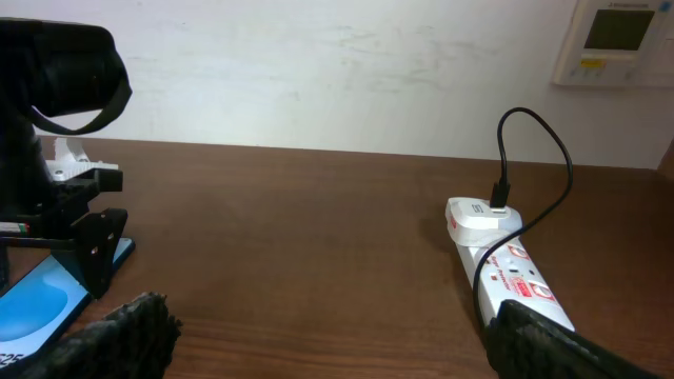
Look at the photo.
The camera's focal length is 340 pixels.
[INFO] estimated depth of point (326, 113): 59.7 centimetres.
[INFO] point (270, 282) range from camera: 33.6 centimetres.
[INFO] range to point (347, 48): 54.5 centimetres.
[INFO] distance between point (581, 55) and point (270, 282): 56.8 centimetres.
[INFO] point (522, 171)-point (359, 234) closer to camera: Point (359, 234).
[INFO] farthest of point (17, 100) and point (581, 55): Point (581, 55).
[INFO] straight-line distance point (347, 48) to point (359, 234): 30.9 centimetres.
